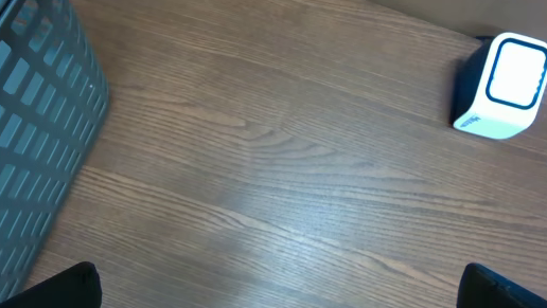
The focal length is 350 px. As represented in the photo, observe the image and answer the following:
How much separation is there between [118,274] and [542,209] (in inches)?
23.22

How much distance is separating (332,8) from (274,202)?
0.312 metres

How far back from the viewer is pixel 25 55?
0.805 feet

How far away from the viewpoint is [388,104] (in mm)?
506

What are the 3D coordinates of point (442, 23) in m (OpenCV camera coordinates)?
(0.269, -0.208, 0.549)

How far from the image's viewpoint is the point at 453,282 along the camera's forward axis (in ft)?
1.493

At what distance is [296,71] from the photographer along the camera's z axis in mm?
501

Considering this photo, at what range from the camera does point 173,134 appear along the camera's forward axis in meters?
0.458

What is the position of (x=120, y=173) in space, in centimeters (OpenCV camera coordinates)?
(-19.6, 2.5, 43.9)

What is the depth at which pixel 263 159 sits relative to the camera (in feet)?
1.524

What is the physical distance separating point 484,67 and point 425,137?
117 millimetres

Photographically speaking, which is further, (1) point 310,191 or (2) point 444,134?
(2) point 444,134

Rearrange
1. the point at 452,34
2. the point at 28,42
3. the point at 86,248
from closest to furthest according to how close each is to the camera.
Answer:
1. the point at 28,42
2. the point at 86,248
3. the point at 452,34

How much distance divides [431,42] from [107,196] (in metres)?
0.522

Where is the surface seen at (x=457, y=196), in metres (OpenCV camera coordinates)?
(0.261, 0.060, 0.485)

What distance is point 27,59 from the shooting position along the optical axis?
0.248 m

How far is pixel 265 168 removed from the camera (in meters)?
0.462

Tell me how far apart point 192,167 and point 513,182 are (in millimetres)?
462

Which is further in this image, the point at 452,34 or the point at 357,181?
the point at 452,34

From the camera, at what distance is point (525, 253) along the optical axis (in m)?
0.476

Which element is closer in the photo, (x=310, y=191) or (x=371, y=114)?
(x=310, y=191)

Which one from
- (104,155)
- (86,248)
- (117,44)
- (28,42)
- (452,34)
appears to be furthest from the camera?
(452,34)

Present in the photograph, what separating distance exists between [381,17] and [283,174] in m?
0.296
